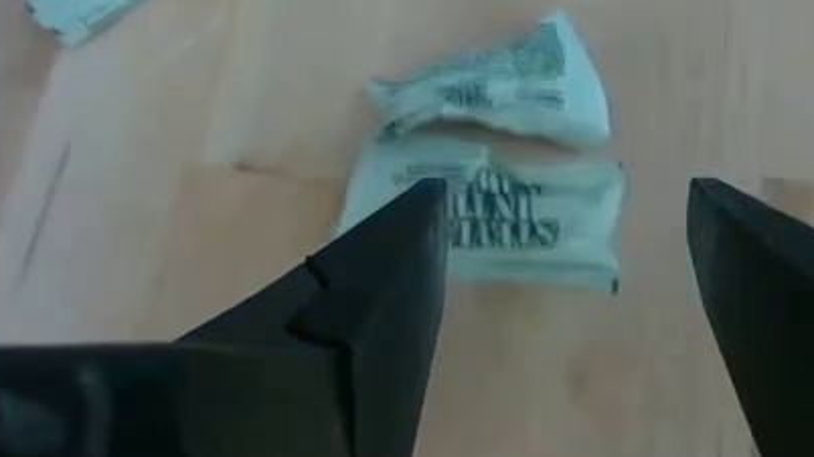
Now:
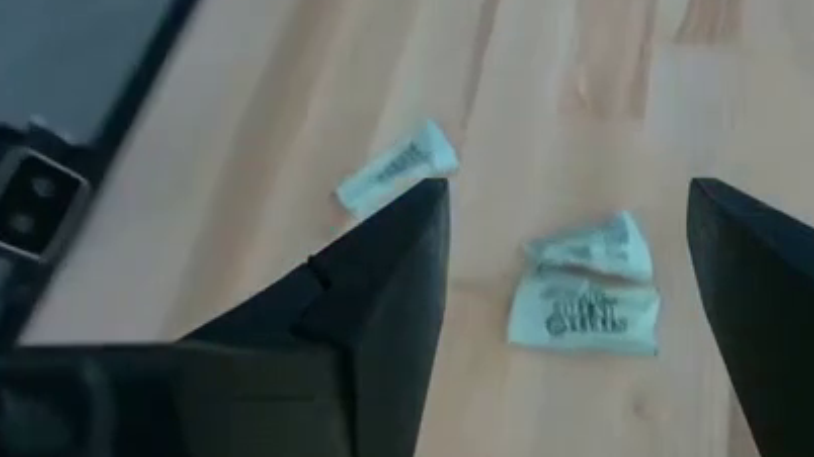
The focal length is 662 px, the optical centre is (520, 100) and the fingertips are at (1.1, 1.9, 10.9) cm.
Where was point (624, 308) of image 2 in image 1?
[554, 201]
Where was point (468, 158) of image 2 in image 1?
out of view
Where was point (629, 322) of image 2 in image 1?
[563, 228]
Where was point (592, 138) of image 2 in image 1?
out of view
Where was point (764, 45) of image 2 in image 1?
out of view
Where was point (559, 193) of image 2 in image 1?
out of view
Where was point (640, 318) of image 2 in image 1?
[586, 219]
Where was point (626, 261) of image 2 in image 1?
[559, 109]
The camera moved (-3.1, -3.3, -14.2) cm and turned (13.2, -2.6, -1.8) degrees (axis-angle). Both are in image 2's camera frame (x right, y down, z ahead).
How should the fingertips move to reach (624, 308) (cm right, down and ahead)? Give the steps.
Same point in image 1: (554, 201)
Lens distortion: small
Corrected for the turn = (554, 201) rotated by (-13.2, 2.6, 1.8) degrees = (582, 368)
Parallax in y = 368 - 308 = 60 px
Pixels from centre = 368 - 100 = 268 px
Depth = (focal length · move down - pixels from centre · move ahead) / parallax = (662 · (-3.3) - 268 · (-14.2)) / 60 = (-2184.6 - (-3805.6)) / 60 = 1621 / 60 = 27.0 cm
Right of the camera = (x - centre x) · depth / focal length = (624 - 520) · 27.0 / 662 = 4.2 cm
Down from the camera = (y - centre y) · depth / focal length = (308 - 100) · 27.0 / 662 = 8.5 cm
From the fingertips = (right, down, depth) - fingertips = (4.2, 8.5, 27.0) - (1.1, 1.9, 10.9) = (3.1, 6.6, 16.1) cm
Between the fingers? no
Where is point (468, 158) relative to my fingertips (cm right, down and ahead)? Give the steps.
Same point in image 1: out of view, so can't triangulate
Estimated depth ≈ 32.4 cm
Right of the camera = (x - centre x) · depth / focal length = (468 - 520) · 32.4 / 662 = -2.5 cm
Down from the camera = (y - centre y) · depth / focal length = (158 - 100) · 32.4 / 662 = 2.8 cm
From the fingertips = (right, down, depth) - fingertips = (-2.5, 2.8, 32.4) - (1.1, 1.9, 10.9) = (-3.6, 0.9, 21.5) cm
Between the fingers? no
